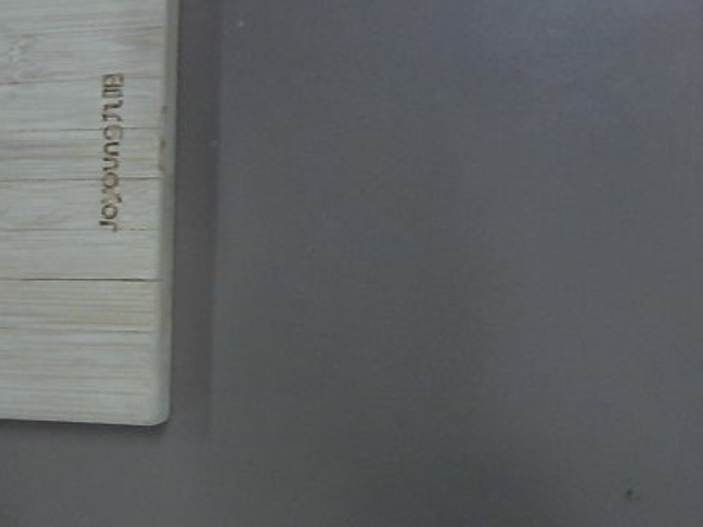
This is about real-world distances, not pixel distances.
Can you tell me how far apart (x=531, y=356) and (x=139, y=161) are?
7.45 inches

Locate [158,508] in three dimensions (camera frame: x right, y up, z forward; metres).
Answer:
(-0.088, -0.112, 0.339)

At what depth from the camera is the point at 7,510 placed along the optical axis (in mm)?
352

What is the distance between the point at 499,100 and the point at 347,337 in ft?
0.40

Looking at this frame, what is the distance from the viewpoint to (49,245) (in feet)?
1.10

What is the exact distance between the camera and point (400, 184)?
0.33m

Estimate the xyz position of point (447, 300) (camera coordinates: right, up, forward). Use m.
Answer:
(0.041, -0.016, 0.320)

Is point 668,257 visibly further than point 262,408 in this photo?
No

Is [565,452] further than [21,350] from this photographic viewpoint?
No

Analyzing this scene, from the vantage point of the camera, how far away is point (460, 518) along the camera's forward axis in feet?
1.04

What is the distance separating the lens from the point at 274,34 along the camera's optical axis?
337 mm

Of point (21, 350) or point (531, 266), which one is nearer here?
point (531, 266)

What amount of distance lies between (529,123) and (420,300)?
88 mm

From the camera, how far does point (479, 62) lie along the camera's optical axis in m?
0.32

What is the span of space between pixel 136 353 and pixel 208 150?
97 mm

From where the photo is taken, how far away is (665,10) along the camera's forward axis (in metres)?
0.31

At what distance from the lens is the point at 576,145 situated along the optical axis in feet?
1.03

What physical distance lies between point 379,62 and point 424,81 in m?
0.02

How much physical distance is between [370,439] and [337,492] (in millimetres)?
28

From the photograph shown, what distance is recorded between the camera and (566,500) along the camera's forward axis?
12.19 inches

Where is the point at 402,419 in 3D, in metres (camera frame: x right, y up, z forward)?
(0.022, -0.068, 0.322)
